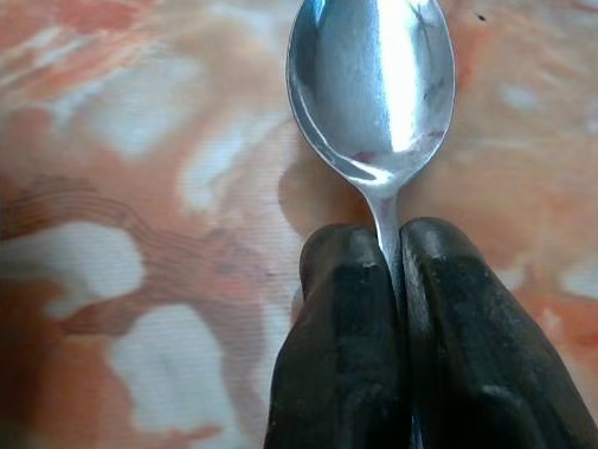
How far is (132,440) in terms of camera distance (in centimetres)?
8.9

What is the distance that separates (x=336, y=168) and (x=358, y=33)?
0.03m

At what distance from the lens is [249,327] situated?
0.10 m

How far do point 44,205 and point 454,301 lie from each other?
0.321 feet

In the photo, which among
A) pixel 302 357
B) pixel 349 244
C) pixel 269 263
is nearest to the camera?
pixel 302 357

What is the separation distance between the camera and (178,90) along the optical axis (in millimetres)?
143

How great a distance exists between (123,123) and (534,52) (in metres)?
0.14

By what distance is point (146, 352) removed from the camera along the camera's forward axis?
9.9 cm

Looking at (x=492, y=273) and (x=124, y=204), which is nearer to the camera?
(x=492, y=273)

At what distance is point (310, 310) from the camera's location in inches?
2.60

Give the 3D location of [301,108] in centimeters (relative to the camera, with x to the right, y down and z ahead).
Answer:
(0.1, -2.6, 10.8)

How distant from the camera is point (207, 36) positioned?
157 millimetres

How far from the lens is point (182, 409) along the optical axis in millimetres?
94

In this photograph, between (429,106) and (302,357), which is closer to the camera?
(302,357)

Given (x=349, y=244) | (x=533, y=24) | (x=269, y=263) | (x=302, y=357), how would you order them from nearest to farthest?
1. (x=302, y=357)
2. (x=349, y=244)
3. (x=269, y=263)
4. (x=533, y=24)

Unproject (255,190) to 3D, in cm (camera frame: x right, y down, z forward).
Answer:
(-1.1, -0.9, 12.4)

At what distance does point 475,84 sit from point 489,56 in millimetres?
17

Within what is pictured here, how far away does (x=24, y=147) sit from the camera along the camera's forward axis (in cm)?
12.6

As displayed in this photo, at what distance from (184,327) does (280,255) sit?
0.090 ft

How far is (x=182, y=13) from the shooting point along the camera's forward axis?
0.534 ft

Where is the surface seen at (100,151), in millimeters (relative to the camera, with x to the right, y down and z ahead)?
(-52, -19, 127)

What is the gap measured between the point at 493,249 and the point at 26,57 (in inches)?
5.64

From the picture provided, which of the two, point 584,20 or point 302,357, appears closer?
point 302,357
